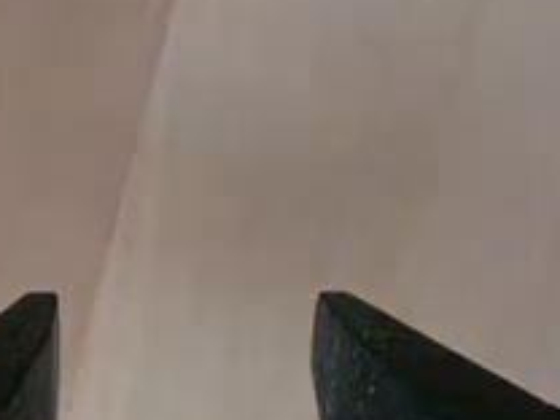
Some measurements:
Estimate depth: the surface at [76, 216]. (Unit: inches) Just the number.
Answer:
6
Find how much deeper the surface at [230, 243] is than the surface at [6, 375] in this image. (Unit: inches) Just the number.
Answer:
3
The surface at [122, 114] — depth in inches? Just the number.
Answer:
6
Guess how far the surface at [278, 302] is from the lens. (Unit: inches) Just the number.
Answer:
6
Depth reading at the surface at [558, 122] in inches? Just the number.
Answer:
6
